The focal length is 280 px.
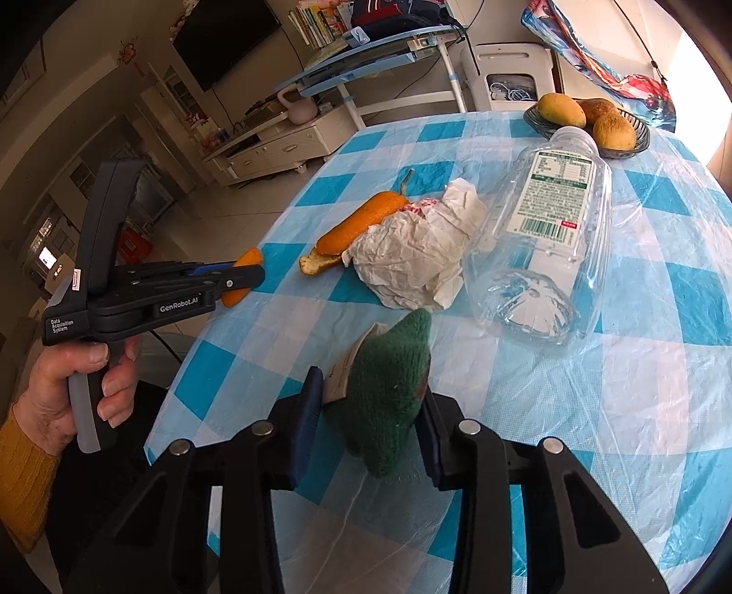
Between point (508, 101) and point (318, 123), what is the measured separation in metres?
0.93

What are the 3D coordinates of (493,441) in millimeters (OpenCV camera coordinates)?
(36, 38, 67)

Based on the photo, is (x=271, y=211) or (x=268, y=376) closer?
(x=268, y=376)

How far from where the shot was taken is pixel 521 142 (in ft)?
0.70

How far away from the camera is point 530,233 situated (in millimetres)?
82

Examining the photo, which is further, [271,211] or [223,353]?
[271,211]

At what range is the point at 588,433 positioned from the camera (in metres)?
0.08

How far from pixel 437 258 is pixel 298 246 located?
0.470 ft

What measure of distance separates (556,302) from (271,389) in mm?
154

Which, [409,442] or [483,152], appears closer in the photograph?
[409,442]

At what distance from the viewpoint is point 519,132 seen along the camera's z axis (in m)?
0.22

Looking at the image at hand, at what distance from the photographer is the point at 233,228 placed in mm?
1571

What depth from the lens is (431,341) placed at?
138mm

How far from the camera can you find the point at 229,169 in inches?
78.13

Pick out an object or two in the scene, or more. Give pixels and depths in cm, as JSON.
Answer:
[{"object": "paper tag", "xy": [340, 376], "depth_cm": 10.5}]

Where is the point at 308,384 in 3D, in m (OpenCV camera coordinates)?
(-0.022, 0.029, 0.101)

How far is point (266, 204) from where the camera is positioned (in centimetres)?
153.3

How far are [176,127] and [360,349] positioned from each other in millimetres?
4433
